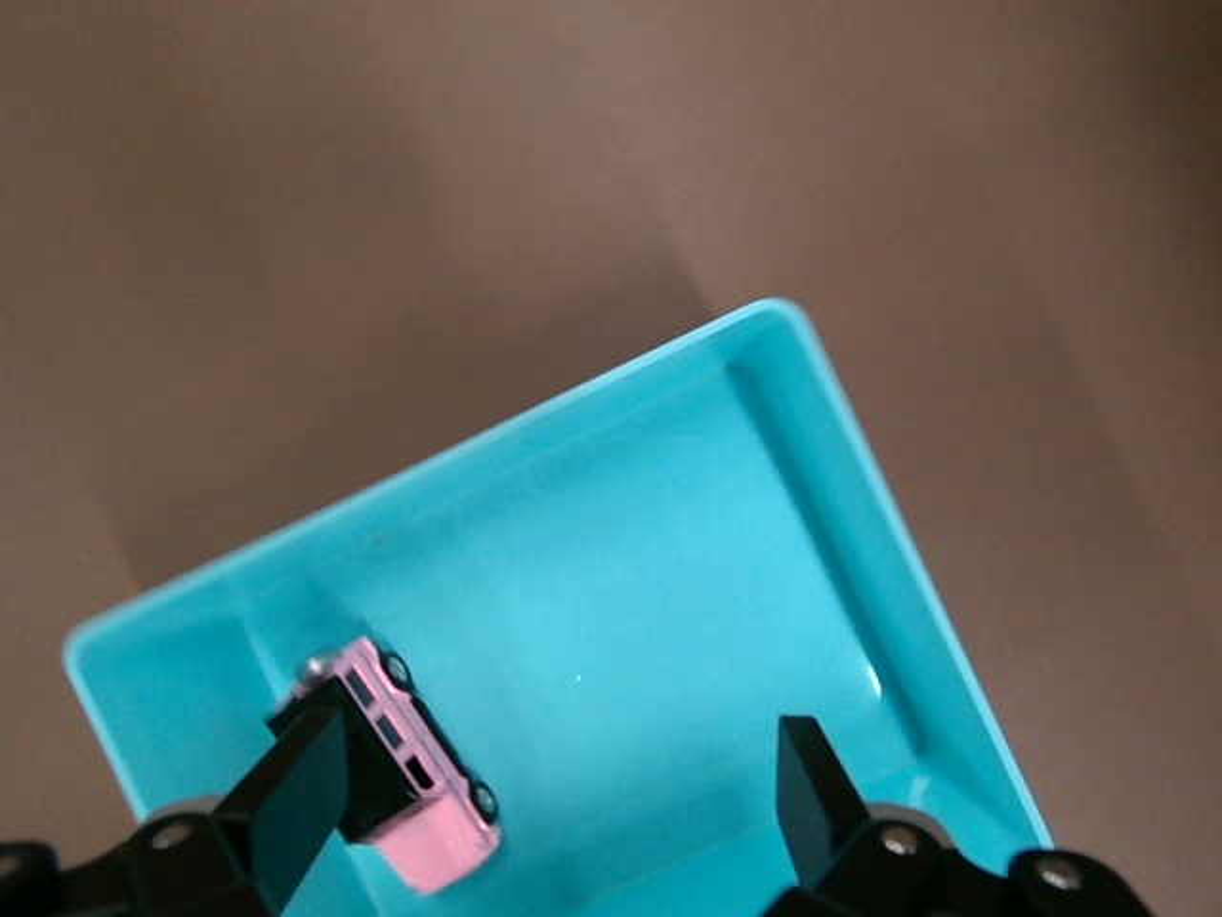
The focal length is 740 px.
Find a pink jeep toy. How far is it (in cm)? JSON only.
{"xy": [417, 803], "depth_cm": 31.1}
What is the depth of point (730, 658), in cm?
35.3
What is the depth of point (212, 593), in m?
0.308
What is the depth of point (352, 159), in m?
0.365
